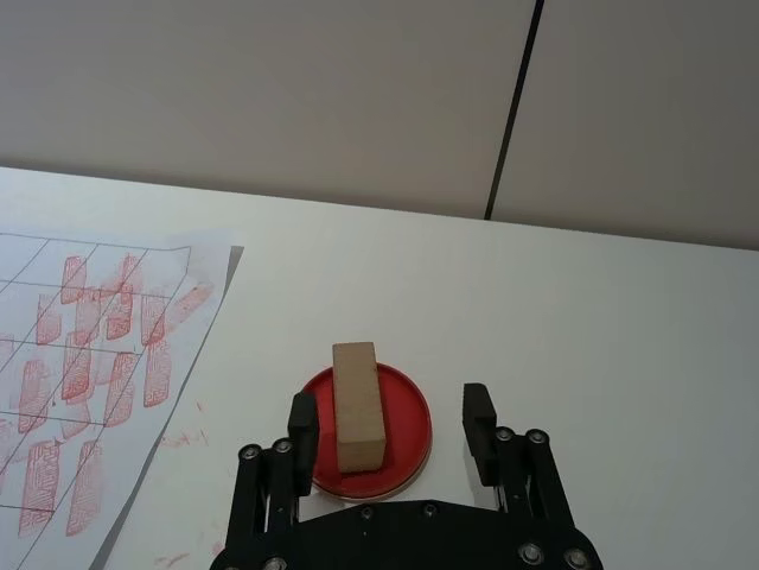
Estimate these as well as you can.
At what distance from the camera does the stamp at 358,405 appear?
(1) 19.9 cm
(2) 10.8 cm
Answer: (1) 19.9 cm
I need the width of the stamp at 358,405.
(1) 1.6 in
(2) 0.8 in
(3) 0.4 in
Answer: (2) 0.8 in
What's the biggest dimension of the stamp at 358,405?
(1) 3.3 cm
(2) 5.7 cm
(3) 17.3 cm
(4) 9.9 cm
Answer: (2) 5.7 cm
